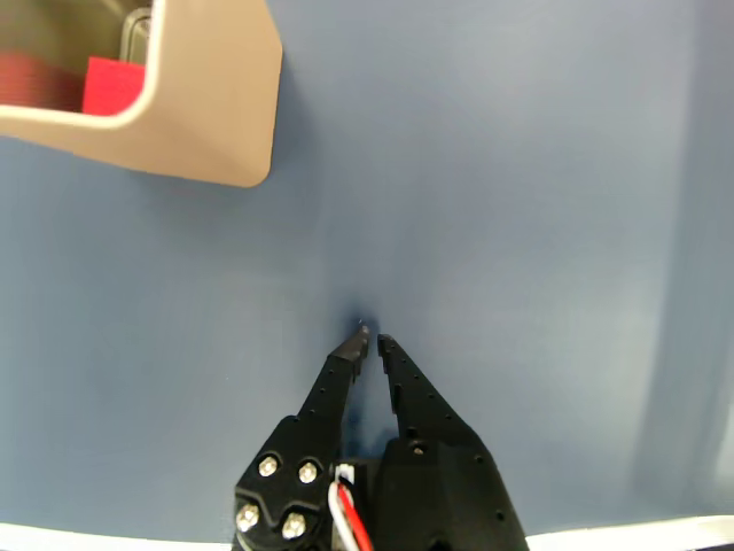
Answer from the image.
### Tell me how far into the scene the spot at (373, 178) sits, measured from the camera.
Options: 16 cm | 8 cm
16 cm

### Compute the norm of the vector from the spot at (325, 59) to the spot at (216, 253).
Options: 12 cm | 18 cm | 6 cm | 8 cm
12 cm

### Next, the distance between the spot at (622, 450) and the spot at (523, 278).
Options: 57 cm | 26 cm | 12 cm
12 cm

